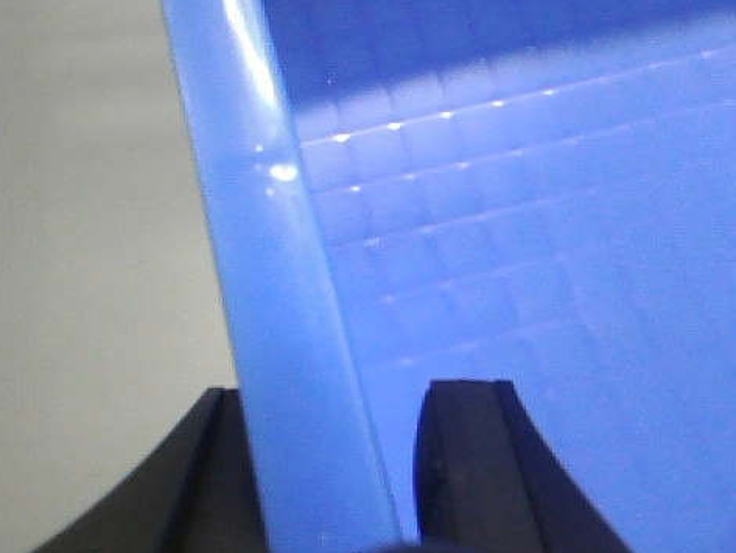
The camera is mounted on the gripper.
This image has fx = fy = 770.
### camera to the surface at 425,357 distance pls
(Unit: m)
About 0.254 metres from the camera.

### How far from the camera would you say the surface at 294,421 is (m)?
The depth is 0.102 metres.

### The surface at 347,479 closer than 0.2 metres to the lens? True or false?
true

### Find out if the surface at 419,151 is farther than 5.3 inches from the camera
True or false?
true

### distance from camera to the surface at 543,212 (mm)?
Roughly 273 millimetres from the viewpoint.

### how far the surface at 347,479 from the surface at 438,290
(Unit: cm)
Roughly 16.5 centimetres.

